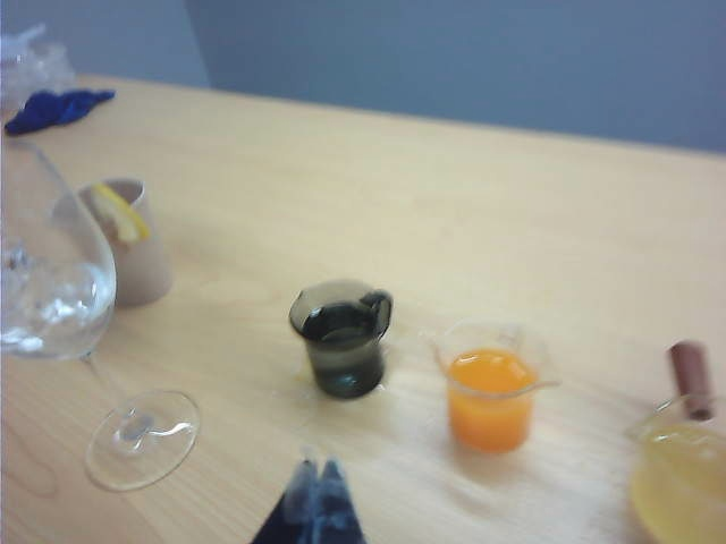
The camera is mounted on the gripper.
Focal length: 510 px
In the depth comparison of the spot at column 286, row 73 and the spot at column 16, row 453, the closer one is the spot at column 16, row 453.
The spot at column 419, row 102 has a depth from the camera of 1979mm.
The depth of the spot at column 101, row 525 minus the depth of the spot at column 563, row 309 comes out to -89mm.
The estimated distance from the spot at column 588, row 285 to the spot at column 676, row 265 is 75mm.
